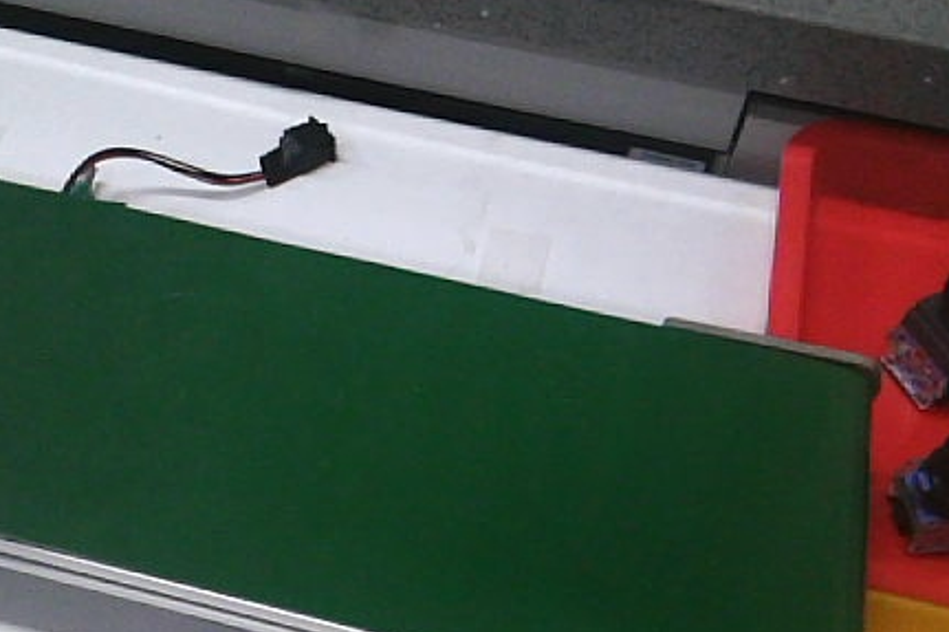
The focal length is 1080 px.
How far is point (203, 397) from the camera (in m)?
0.376
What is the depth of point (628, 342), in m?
0.395
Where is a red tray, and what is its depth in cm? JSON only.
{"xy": [881, 201], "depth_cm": 53.0}
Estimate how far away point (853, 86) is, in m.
0.481
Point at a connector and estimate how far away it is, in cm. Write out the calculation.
Location: (304, 146)
Edges: (261, 168), (330, 134)
Apparent size = sqrt((330 - 261)^2 + (168 - 134)^2) = 77 px
Real size ≈ 3.9 cm
Distance = focal length * real size / apparent size = 1080 * 3.9 / 77 = 54.7 cm
